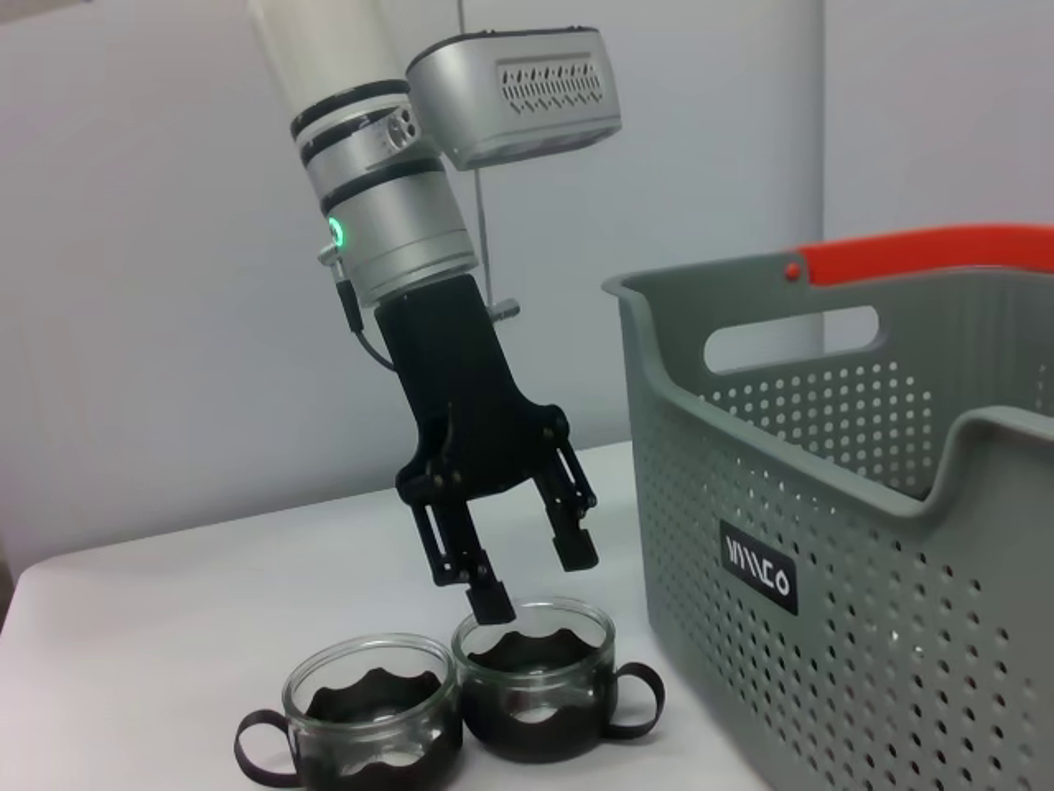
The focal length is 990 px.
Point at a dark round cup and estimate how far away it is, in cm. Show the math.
Location: (539, 676)
Edge pixels: (533, 601), (578, 753)
Size in the image = sqrt((578 - 533)^2 + (753 - 601)^2) = 159 px
Physical size ≈ 7.7 cm
Depth = focal length * physical size / size in the image = 990 * 7.7 / 159 = 47.9 cm
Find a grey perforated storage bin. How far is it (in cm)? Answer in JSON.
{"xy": [880, 658], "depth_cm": 32.0}
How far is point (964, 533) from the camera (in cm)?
27.1
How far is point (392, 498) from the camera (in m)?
0.796
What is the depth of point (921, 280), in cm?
58.2
